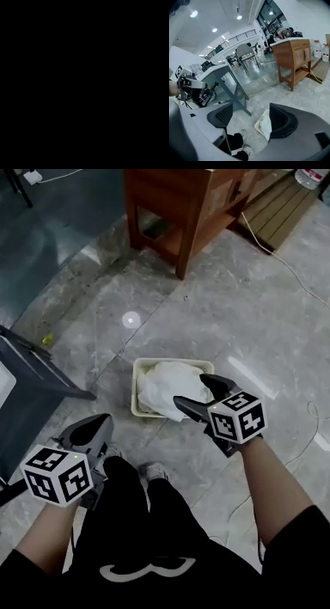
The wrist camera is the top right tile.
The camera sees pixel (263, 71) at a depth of 106 centimeters.
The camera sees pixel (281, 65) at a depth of 65 centimeters.
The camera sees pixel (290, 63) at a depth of 45 centimeters.
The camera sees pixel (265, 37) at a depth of 413 centimeters.
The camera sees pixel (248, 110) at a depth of 75 centimeters.
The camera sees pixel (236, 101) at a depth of 49 centimeters.
